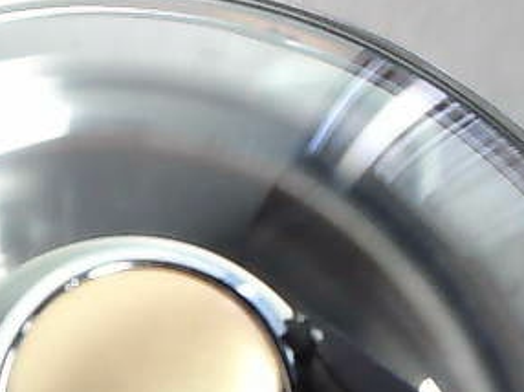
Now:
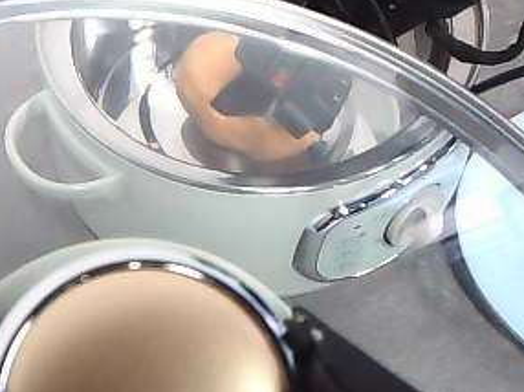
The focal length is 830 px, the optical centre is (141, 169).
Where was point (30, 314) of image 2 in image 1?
moved
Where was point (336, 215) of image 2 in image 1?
out of view
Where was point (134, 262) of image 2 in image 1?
moved
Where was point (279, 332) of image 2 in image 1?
on the gripper
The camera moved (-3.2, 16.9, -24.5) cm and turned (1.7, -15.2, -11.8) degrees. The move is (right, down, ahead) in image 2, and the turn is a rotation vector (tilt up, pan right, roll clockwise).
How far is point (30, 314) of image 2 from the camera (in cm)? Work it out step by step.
Same point in image 1: it moved, so can't triangulate
Depth by eye ≈ 10.7 cm
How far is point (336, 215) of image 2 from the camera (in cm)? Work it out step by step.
Same point in image 1: out of view, so can't triangulate
Depth by eye ≈ 40.0 cm
